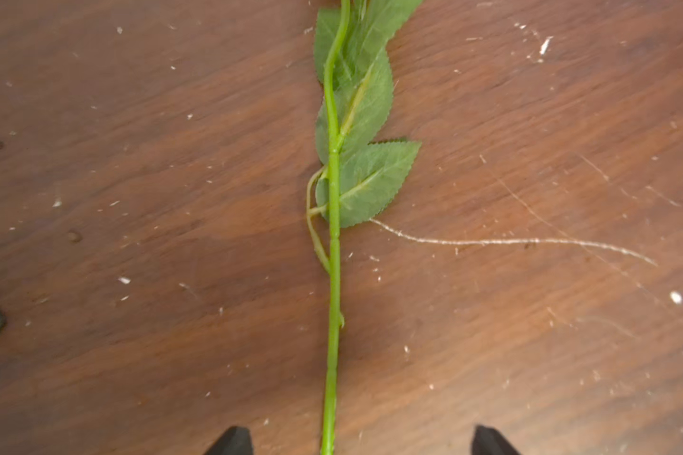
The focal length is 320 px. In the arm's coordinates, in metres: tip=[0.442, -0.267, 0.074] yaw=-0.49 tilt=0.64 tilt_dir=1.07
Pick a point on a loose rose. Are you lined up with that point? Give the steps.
Loose rose: pixel (334, 289)
Where the gripper would land, going straight down: (357, 389)
Error right in the image ~ -0.011 m
Error up in the image ~ 0.043 m
Image right, in the arm's axes = (cos(yaw), sin(yaw)) = (cos(-0.49), sin(-0.49)) = (0.882, -0.471)
Image up, in the arm's axes = (-sin(yaw), cos(yaw)) = (0.471, 0.882)
Move = error right * image right + error up * image up = -0.011 * (0.882, -0.471) + 0.043 * (0.471, 0.882) = (0.011, 0.043) m
New position = tip + move = (0.442, -0.267) + (0.011, 0.043) = (0.453, -0.224) m
Distance to move = sqrt(0.011**2 + 0.043**2) = 0.044 m
Lined up (within 0.02 m)? 0.044 >= 0.02, so no
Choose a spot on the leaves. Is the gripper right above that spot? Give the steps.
Leaves: pixel (370, 179)
Where the gripper would land, going straight down: (357, 389)
Error right in the image ~ 0.007 m
Error up in the image ~ 0.091 m
Image right, in the arm's axes = (cos(yaw), sin(yaw)) = (cos(-0.49), sin(-0.49)) = (0.882, -0.471)
Image up, in the arm's axes = (-sin(yaw), cos(yaw)) = (0.471, 0.882)
Move = error right * image right + error up * image up = 0.007 * (0.882, -0.471) + 0.091 * (0.471, 0.882) = (0.049, 0.077) m
New position = tip + move = (0.442, -0.267) + (0.049, 0.077) = (0.491, -0.190) m
Distance to move = sqrt(0.049**2 + 0.077**2) = 0.091 m
Lined up (within 0.02 m)? 0.091 >= 0.02, so no
